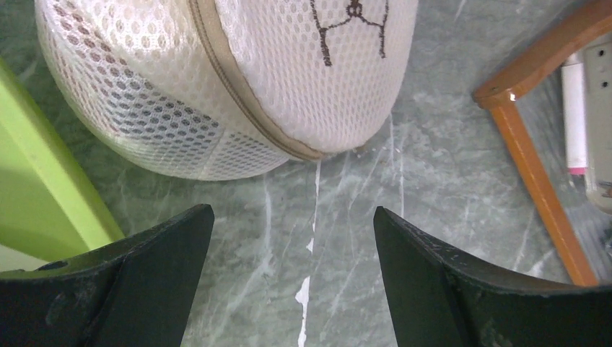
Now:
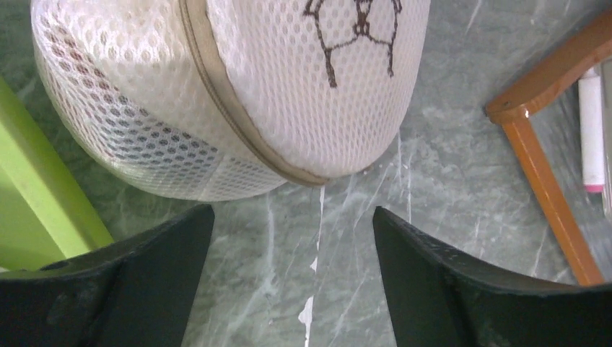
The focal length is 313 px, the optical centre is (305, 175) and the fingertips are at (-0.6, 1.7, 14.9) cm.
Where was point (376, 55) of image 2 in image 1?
[368, 36]
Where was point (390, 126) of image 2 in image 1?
[383, 106]
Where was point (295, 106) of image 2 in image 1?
[292, 81]
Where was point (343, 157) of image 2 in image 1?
[338, 132]
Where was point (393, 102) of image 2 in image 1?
[385, 83]
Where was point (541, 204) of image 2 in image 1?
[528, 187]
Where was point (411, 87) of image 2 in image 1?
[402, 70]
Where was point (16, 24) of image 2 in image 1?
[16, 8]
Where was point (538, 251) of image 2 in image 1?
[525, 233]
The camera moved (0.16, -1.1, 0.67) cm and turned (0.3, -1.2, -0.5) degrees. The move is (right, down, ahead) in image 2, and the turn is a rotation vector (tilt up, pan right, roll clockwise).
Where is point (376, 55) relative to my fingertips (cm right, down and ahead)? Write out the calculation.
In image 1: (368, 36)
Lens distortion: small
With the camera's turn undone = (368, 36) rotated by (-0.3, 1.2, 0.5) degrees = (376, 38)
Parallax in y = 38 - 55 = -17 px
Pixels from centre = 38 - 175 = -137 px
Depth = (focal length * move down - pixels from centre * move ahead) / parallax = (313 * (-1.1) - (-137) * 0.67) / (-17) = (-344.3 - (-91.79)) / (-17) = -252.51 / (-17) = 14.9 cm
Right of the camera = (x - centre x) * depth / focal length = (376 - 305) * 14.9 / 313 = 3.4 cm
Down from the camera = (y - centre y) * depth / focal length = (55 - 175) * 14.9 / 313 = -5.7 cm
From the fingertips = (right, down, depth) - fingertips = (3.4, -5.7, 14.9) - (-0.6, 1.7, 14.9) = (4.0, -7.4, 0.0) cm
Would closing now pinch that exact spot? no
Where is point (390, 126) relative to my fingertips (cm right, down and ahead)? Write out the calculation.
In image 1: (383, 106)
Lens distortion: small
With the camera's turn undone = (383, 106) rotated by (-0.3, 1.2, 0.5) degrees = (391, 108)
Parallax in y = 108 - 126 = -18 px
Pixels from centre = 108 - 175 = -67 px
Depth = (focal length * move down - pixels from centre * move ahead) / parallax = (313 * (-1.1) - (-67) * 0.67) / (-18) = (-344.3 - (-44.89)) / (-18) = -299.41 / (-18) = 16.6 cm
Right of the camera = (x - centre x) * depth / focal length = (390 - 305) * 16.6 / 313 = 4.5 cm
Down from the camera = (y - centre y) * depth / focal length = (126 - 175) * 16.6 / 313 = -2.6 cm
From the fingertips = (right, down, depth) - fingertips = (4.5, -2.6, 16.6) - (-0.6, 1.7, 14.9) = (5.1, -4.3, 1.7) cm
Would closing now pinch that exact spot? no
